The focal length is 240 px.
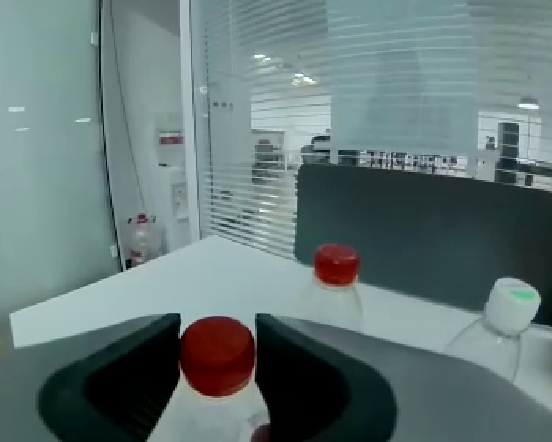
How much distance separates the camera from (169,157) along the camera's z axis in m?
1.78

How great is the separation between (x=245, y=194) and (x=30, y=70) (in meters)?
1.35

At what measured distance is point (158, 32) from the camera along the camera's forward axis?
1.51m

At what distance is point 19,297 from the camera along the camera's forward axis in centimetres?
80.4

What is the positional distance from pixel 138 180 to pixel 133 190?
8.8cm

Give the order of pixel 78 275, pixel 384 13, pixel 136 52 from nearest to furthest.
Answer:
pixel 384 13 → pixel 78 275 → pixel 136 52

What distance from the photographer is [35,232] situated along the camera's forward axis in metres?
0.88

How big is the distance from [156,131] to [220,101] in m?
1.34

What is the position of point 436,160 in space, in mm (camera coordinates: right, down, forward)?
(335, -116, 460)

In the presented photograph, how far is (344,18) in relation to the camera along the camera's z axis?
1.439 feet

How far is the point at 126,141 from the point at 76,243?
867 mm

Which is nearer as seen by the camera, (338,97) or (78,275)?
(338,97)

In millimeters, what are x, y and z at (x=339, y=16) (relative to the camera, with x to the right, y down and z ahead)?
(171, -453, 441)

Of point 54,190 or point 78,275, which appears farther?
point 78,275

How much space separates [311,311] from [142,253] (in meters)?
1.79

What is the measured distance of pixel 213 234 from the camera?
0.80 m

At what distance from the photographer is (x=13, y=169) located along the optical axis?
71.3cm

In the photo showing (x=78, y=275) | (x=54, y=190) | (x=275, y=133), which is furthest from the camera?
(x=78, y=275)

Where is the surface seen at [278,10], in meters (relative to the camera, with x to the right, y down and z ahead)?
(0.036, -0.538, 0.491)

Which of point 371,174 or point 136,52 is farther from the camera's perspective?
point 136,52

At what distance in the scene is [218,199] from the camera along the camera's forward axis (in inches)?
29.84

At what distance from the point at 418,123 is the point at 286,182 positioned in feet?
1.10

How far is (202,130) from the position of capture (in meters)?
0.71
